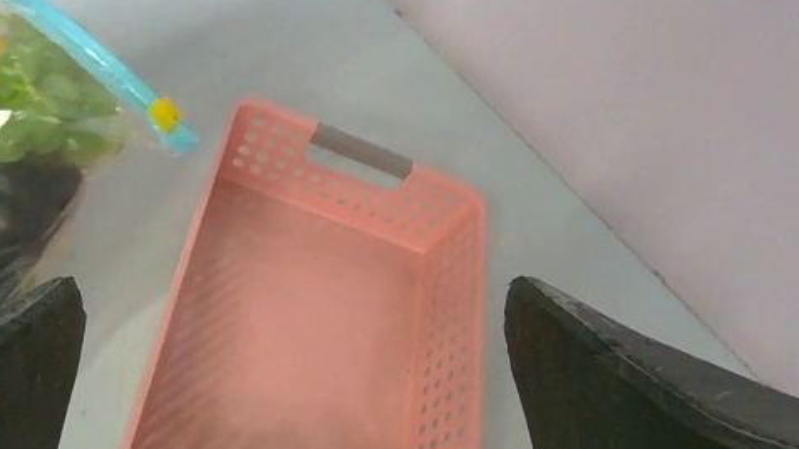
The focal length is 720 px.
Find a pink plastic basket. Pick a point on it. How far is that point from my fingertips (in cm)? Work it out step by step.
Where the fingertips would meet: pixel (292, 292), depth ~ 14.9 cm
Pink plastic basket: pixel (302, 444), depth ~ 48.4 cm
Forward = object depth - fingertip depth = 48.4 - 14.9 = 33.5 cm
Right of the fingertips ~ 0.5 cm
Down from the fingertips ~ 14.1 cm
Straight-line distance = sqrt(forward**2 + right**2 + down**2) = sqrt(33.5**2 + 0.5**2 + 14.1**2) = 36.3 cm
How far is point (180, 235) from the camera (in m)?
0.54
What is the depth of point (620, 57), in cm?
65.9
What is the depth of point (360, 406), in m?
0.52
